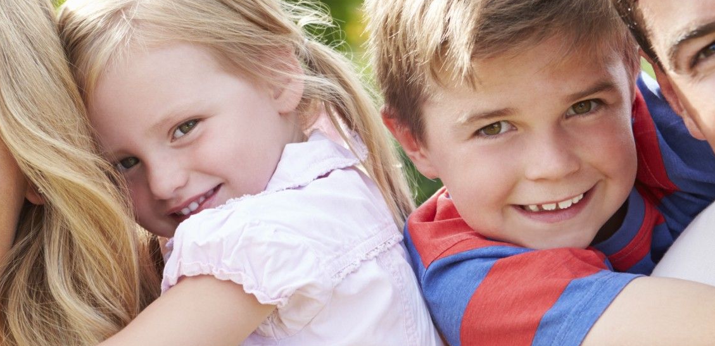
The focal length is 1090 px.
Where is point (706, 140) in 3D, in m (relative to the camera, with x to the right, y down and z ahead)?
(0.72, -0.07, 2.21)

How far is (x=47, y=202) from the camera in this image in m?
2.50

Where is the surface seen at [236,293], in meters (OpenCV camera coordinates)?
(-0.24, 0.24, 2.19)

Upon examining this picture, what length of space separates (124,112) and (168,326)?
1.83 ft

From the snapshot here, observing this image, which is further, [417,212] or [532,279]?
[417,212]

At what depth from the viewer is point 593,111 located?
2301mm

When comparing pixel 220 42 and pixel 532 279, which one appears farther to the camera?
pixel 220 42

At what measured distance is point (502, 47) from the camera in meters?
2.19

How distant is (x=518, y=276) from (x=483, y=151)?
11.6 inches

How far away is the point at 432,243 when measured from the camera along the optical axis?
7.83 ft

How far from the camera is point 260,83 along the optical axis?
2.62 m

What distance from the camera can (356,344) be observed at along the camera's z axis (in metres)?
2.26

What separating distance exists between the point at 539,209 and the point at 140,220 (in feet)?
3.14

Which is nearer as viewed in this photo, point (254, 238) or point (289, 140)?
point (254, 238)

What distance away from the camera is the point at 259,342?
7.64 feet

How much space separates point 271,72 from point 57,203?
584 mm

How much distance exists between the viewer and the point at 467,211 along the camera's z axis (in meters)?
2.35

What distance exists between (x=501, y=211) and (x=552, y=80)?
12.3 inches

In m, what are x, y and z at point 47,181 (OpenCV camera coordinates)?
(-0.66, 0.02, 2.39)

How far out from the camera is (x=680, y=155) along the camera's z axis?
246cm

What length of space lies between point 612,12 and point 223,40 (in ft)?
2.94
